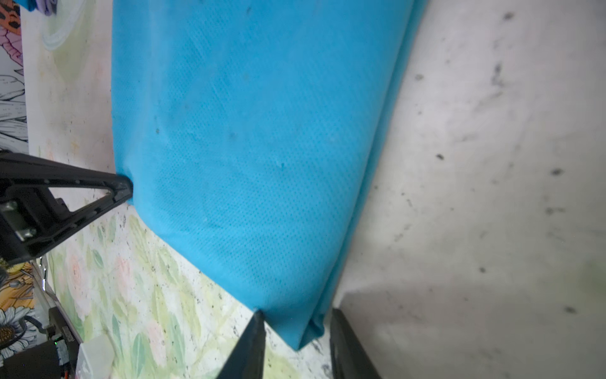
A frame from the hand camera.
Which lies at the greater depth: the spot at x=161, y=200 or the spot at x=474, y=14? The spot at x=161, y=200.
Tell me how far into the scene the spot at x=472, y=101 sits, measured from the camera. [metres] Approx. 0.067 metres.
Not the pixel distance, the real one: how far is the spot at x=89, y=20 from the spot at x=520, y=329? [metres] Approx. 0.390 metres.
Ranking the spot at x=216, y=49 and the spot at x=520, y=329 by distance from the camera, which comes out farther? The spot at x=216, y=49.
distance camera the spot at x=292, y=191
[metres] Approx. 0.088 metres.
